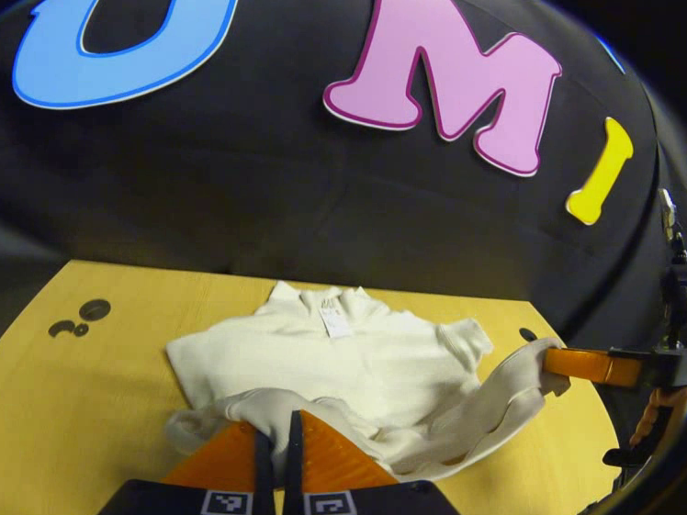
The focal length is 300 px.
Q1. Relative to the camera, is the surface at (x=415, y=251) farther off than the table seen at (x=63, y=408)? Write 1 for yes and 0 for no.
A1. 1

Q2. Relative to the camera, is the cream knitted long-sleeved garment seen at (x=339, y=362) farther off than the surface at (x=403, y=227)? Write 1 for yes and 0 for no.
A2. 0

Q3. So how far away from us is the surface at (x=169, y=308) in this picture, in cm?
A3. The surface at (x=169, y=308) sits about 38 centimeters away.

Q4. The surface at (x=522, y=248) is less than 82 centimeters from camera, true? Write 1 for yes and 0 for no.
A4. 1

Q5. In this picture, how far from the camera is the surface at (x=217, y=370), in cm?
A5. Roughly 29 centimeters.

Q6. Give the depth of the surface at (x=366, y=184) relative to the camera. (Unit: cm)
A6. 36 centimeters, roughly.

